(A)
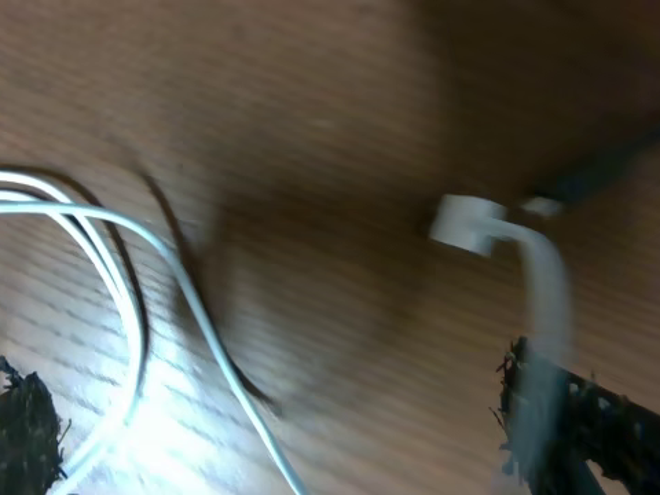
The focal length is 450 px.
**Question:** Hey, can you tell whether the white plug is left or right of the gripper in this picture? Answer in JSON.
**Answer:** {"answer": "right"}

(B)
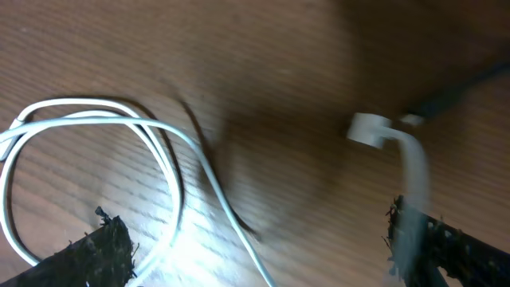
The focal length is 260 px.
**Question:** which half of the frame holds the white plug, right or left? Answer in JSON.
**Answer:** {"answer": "right"}

